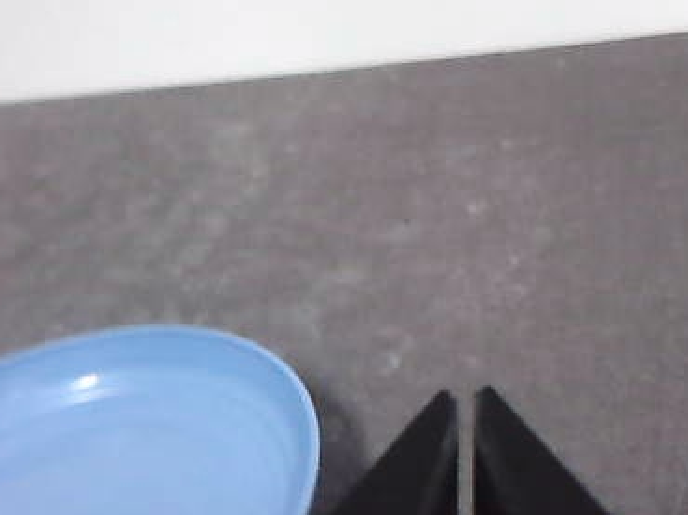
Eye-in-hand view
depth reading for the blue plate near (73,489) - 31 cm.
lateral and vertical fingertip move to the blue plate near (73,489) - Left: 14 cm, then down: 13 cm.
